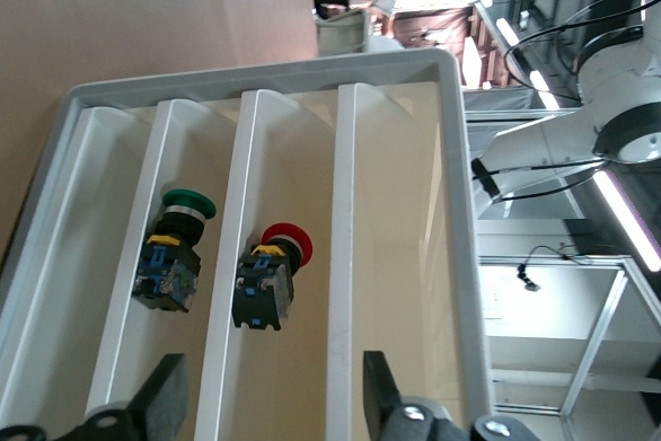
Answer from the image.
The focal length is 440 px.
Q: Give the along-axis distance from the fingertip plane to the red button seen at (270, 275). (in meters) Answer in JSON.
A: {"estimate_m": 0.093}
